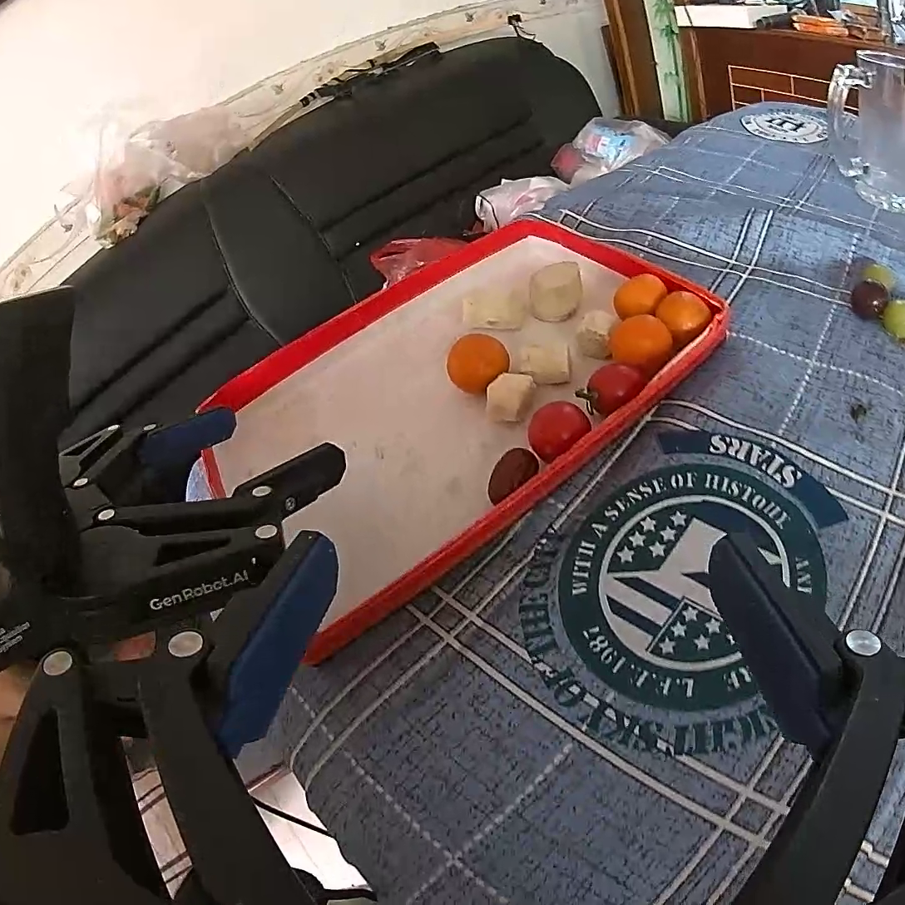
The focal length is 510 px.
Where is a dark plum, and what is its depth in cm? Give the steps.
Position in the image: (513, 475)
Endpoints: (487, 490), (534, 454)
Size in pixels = sqrt((534 - 487)^2 + (490 - 454)^2) = 59 px
Physical size: about 2.9 cm
Depth = focal length * physical size / size in pixels = 510 * 2.9 / 59 = 25.1 cm
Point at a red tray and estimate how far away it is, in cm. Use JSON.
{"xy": [690, 340], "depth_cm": 28.4}
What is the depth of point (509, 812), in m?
0.145
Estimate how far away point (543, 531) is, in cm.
24.1
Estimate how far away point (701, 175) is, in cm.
47.5
